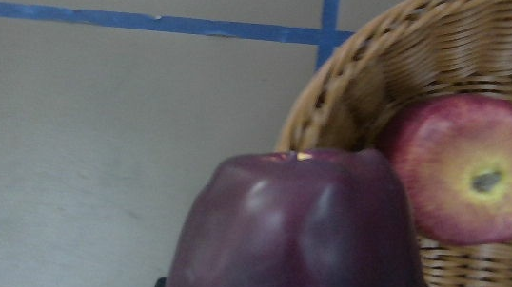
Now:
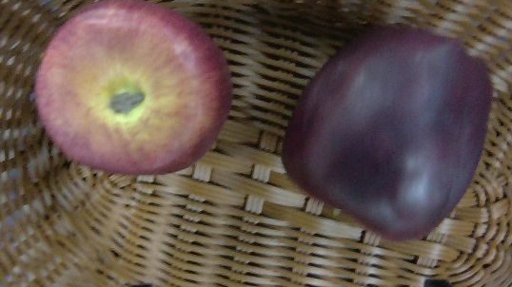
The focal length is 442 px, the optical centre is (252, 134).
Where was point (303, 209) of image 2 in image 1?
out of view
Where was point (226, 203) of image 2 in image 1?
[510, 258]
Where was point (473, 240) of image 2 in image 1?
out of view
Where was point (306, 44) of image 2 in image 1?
out of view
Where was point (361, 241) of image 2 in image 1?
out of view
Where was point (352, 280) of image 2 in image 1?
out of view
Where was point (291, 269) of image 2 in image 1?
out of view
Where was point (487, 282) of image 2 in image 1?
out of view
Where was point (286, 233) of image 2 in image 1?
out of view
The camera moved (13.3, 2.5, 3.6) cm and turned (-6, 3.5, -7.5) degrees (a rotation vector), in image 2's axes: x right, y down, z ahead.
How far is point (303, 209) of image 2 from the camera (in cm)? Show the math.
Match in image 1: out of view, so can't triangulate
Depth by eye ≈ 22.7 cm
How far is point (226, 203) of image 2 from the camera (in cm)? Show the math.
Match in image 1: (510, 258)
Lens distortion: small
Corrected for the turn = (510, 258) rotated by (6, -3.5, 7.5) degrees = (455, 235)
Parallax in x = 455 - 226 = 229 px
Pixels from centre = 455 - 252 = 203 px
Depth = (focal length * move right - pixels from centre * move ahead) / parallax = (442 * 13.3 - 203 * 3.6) / 229 = (5878.6 - 730.8) / 229 = 5147.8 / 229 = 22.5 cm
